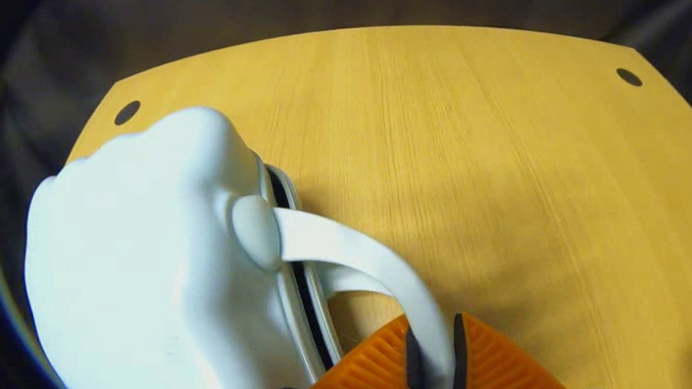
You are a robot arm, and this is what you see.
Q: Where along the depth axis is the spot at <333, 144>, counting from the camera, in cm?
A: 32.4cm.
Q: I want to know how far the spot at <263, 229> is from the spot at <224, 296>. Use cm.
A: 4.4cm.
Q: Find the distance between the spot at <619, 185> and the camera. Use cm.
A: 24.4cm.
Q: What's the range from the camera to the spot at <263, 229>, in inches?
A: 6.2in.
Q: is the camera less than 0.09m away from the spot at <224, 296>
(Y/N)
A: N.
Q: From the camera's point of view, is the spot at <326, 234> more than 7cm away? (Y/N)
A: Y.
